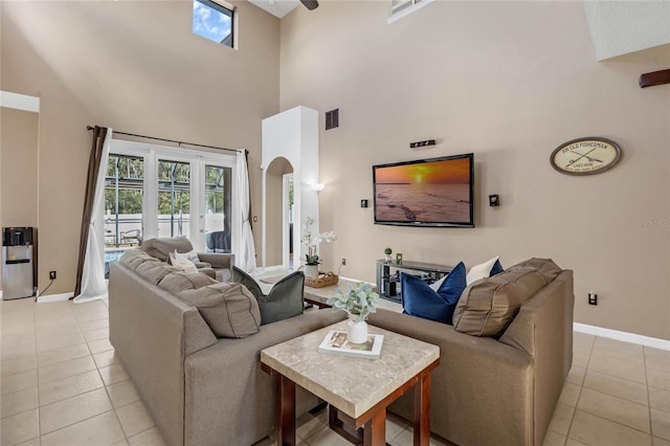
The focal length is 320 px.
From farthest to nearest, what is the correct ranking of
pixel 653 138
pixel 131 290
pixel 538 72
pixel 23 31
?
pixel 23 31, pixel 538 72, pixel 653 138, pixel 131 290

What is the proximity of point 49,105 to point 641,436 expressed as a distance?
23.1ft

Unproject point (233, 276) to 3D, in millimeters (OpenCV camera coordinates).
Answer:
(-638, 340, 2010)

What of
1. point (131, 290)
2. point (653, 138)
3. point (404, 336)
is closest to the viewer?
point (404, 336)

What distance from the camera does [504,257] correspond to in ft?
13.1

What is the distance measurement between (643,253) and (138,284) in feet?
14.7

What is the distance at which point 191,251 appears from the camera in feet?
15.6

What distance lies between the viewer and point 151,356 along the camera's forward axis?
1882 millimetres

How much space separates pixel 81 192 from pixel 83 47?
218 centimetres

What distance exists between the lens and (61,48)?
4613mm

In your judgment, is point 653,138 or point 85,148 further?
point 85,148

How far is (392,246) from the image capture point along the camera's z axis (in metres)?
5.13

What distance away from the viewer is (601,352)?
2.97m

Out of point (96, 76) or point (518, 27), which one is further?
point (96, 76)

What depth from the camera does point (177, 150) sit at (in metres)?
5.77

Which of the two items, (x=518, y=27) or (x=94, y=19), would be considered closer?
(x=518, y=27)

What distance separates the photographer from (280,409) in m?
1.59

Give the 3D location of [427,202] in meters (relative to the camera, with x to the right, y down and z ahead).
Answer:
(1.33, -0.29, 4.55)

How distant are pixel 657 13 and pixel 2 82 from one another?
7.29m

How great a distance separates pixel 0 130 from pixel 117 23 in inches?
93.3

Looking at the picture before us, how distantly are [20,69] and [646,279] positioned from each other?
25.9ft

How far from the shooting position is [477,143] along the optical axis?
4188 mm

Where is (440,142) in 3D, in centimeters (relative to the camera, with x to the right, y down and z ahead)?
(150, -114, 455)
